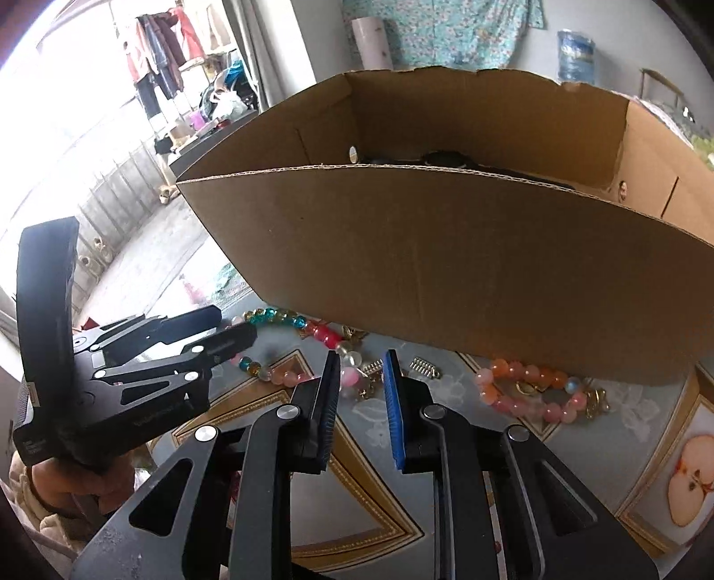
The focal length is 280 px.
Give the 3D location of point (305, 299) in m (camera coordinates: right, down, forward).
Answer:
(-0.035, 0.003, 0.163)

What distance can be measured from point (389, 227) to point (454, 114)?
200mm

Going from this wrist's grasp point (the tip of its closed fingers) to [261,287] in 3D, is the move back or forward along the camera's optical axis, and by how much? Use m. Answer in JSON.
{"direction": "forward", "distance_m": 0.046}

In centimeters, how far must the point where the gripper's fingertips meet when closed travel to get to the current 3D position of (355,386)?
2.4

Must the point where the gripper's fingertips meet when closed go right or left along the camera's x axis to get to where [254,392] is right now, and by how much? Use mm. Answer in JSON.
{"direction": "left", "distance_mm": 70}

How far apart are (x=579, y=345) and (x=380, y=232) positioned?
9.9 cm

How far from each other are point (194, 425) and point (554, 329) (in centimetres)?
21.9

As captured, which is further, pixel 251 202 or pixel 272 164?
pixel 272 164

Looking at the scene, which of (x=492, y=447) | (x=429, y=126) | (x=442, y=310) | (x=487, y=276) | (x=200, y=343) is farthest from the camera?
(x=429, y=126)

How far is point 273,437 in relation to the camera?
0.063m

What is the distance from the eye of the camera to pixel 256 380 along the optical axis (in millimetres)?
162

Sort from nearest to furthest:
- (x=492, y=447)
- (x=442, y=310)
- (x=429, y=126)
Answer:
(x=492, y=447) < (x=442, y=310) < (x=429, y=126)

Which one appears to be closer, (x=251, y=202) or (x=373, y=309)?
(x=251, y=202)

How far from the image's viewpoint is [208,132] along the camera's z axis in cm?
107.2

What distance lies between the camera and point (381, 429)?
13.0 centimetres

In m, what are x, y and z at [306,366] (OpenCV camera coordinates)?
(-0.035, 0.044, 0.162)

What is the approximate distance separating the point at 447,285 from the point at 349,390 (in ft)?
0.272

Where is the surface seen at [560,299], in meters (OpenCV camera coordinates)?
(0.069, 0.002, 0.079)

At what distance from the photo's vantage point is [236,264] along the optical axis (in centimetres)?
16.3

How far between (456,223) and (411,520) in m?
0.131

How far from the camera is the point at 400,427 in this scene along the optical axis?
0.074m

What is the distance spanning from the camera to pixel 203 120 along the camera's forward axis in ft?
3.816

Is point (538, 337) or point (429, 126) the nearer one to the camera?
point (538, 337)

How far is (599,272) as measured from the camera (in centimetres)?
6.2

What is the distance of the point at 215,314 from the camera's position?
19.5cm

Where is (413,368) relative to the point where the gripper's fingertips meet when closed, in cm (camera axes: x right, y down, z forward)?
(2.6, 0.4, 1.7)

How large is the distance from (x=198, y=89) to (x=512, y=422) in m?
2.772
